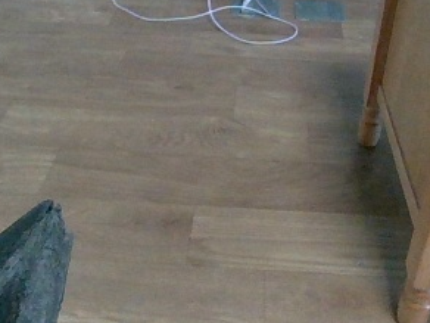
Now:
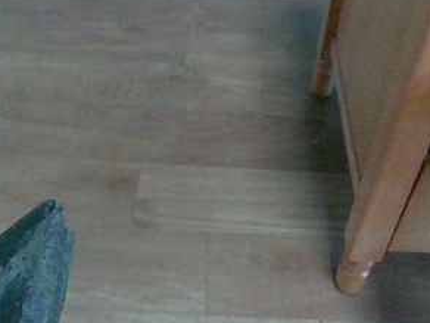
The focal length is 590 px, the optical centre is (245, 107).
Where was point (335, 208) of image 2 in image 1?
[390, 248]
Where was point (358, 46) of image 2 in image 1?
[409, 79]
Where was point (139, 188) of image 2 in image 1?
[193, 228]
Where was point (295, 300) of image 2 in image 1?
out of view
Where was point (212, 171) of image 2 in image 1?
[265, 214]
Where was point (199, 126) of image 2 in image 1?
[249, 173]
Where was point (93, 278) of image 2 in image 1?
[150, 312]
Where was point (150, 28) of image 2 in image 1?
[199, 86]
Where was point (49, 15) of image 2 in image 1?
[102, 75]
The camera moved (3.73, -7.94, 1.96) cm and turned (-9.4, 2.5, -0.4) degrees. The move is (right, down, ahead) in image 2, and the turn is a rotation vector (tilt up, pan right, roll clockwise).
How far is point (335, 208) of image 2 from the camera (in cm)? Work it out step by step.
Match in image 1: (390, 248)
Lens distortion: small
With the camera's turn undone = (390, 248) rotated by (9.4, -2.5, 0.4) degrees = (359, 149)
Disparity in y = 149 - 208 = -59 px
Pixels from centre = 149 - 107 = 42 px
Depth = (focal length × move down - pixels from centre × move ahead) / disparity = (590 × (-7.94) - 42 × 1.96) / (-59) = (-4684.6 - 82.32) / (-59) = -4766.92 / (-59) = 80.8 cm
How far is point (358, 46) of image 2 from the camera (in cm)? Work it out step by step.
Match in image 1: (409, 79)
Lens distortion: small
With the camera's turn undone = (409, 79) rotated by (9.4, -2.5, 0.4) degrees = (385, -18)
Disparity in y = -18 - 46 = -64 px
Pixels from centre = -18 - 107 = -125 px
Depth = (focal length × move down - pixels from centre × move ahead) / disparity = (590 × (-7.94) - (-125) × 1.96) / (-64) = (-4684.6 - (-245)) / (-64) = -4439.6 / (-64) = 69.4 cm
